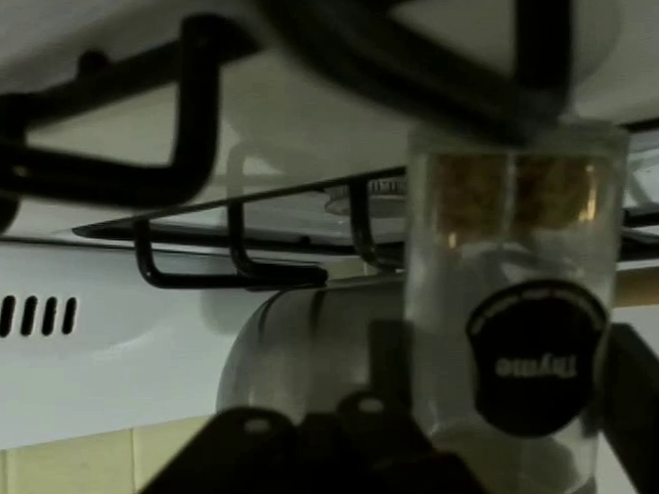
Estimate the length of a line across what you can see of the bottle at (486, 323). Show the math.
Physical size ≈ 3.8 cm
Edges: (406, 317), (606, 332)
Size in the image = √((606 − 406)² + (332 − 317)²) = 201 px
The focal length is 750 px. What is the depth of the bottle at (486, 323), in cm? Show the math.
Distance from the camera = focal length × physical size ÷ size in the image = 750 × 3.8 ÷ 201 = 14.2 cm
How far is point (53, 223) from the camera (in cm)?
31.2
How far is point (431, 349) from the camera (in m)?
0.147
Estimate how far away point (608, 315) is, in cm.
14.5
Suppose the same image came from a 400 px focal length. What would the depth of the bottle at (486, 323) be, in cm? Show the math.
Distance from the camera = focal length × physical size ÷ size in the image = 400 × 3.8 ÷ 201 = 7.6 cm
